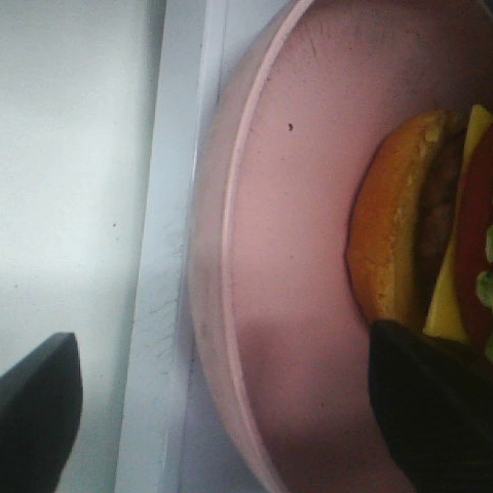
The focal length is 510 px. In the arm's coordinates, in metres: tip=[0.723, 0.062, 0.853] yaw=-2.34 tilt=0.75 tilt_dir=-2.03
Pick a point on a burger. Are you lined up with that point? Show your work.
Burger: pixel (466, 236)
Spot straight below the gripper: (51, 283)
Offset right in the picture ≈ 0.117 m
Offset up in the picture ≈ 0.017 m
Picture right, in the arm's axes = (cos(yaw), sin(yaw)) = (cos(-2.34), sin(-2.34)) = (-0.696, -0.718)
Picture up, in the arm's axes = (-sin(yaw), cos(yaw)) = (0.718, -0.696)
Move = offset right × picture right + offset up × picture up = 0.117 × (-0.696, -0.718) + 0.017 × (0.718, -0.696) = (-0.069, -0.096) m
Goal = tip + move = (0.723, 0.062) + (-0.069, -0.096) = (0.654, -0.034) m
Distance to move = √((-0.069)² + (-0.096)²) = 0.118 m
Lined up (within 0.02 m)? 0.118 ≥ 0.02, so no
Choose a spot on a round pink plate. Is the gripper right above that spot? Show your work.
Round pink plate: pixel (291, 206)
Spot straight below the gripper: (51, 283)
Offset right in the picture ≈ 0.075 m
Offset up in the picture ≈ 0.026 m
Picture right, in the arm's axes = (cos(yaw), sin(yaw)) = (cos(-2.34), sin(-2.34)) = (-0.696, -0.718)
Picture up, in the arm's axes = (-sin(yaw), cos(yaw)) = (0.718, -0.696)
Move = offset right × picture right + offset up × picture up = 0.075 × (-0.696, -0.718) + 0.026 × (0.718, -0.696) = (-0.034, -0.072) m
Goal = tip + move = (0.723, 0.062) + (-0.034, -0.072) = (0.689, -0.010) m
Distance to move = √((-0.034)² + (-0.072)²) = 0.080 m
Lined up (within 0.02 m)? 0.080 ≥ 0.02, so no
